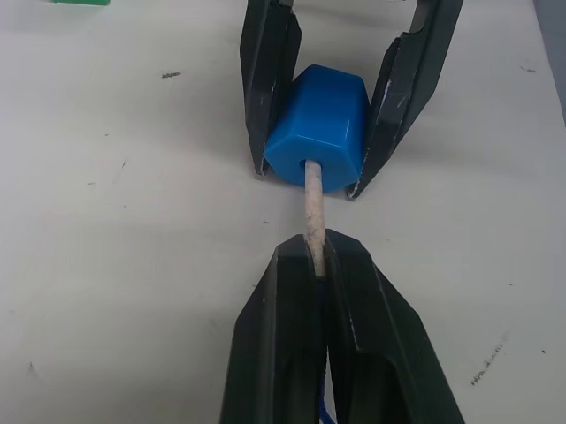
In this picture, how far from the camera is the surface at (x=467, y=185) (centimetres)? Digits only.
12.4

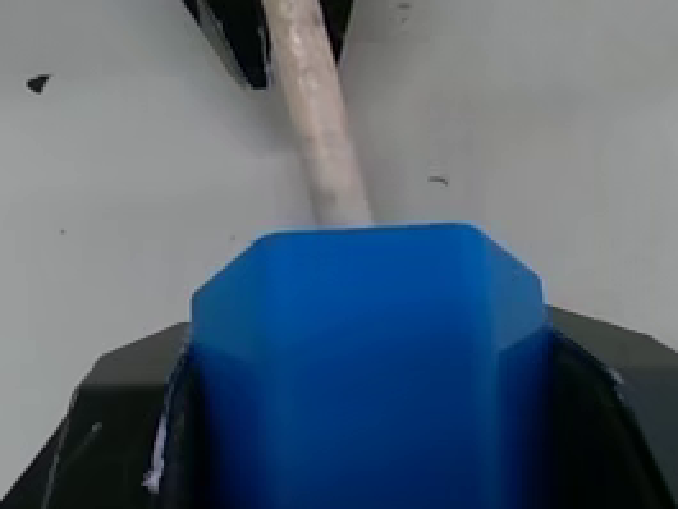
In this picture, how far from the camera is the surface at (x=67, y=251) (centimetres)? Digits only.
10.3

